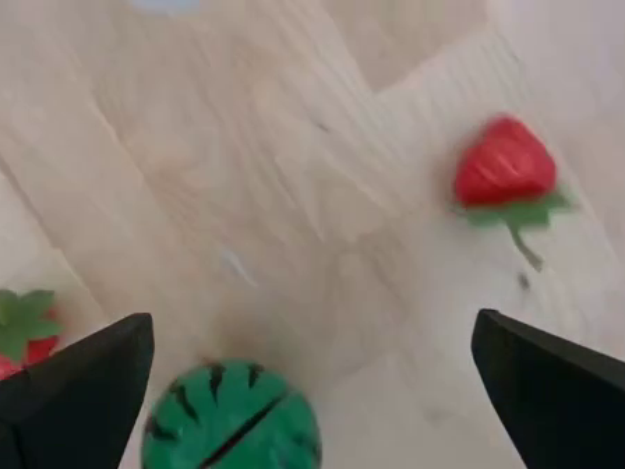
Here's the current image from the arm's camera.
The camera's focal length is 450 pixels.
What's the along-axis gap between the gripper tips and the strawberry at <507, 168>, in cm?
It's 5 cm.
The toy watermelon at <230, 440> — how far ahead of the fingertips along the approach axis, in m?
That'd be 0.01 m.
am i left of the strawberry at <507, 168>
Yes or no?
yes
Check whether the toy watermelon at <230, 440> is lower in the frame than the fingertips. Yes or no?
Yes.
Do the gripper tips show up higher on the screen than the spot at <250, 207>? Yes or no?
No.
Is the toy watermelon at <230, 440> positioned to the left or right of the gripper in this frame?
The answer is left.
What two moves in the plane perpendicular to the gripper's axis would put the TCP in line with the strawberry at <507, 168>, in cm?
In the gripper's frame, pointing the fingers straight at the strawberry at <507, 168> calls for a shift of 7 cm right and 3 cm up.
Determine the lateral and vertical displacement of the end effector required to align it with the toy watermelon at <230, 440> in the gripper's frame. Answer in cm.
It's 2 cm left and 4 cm down in the gripper's frame.
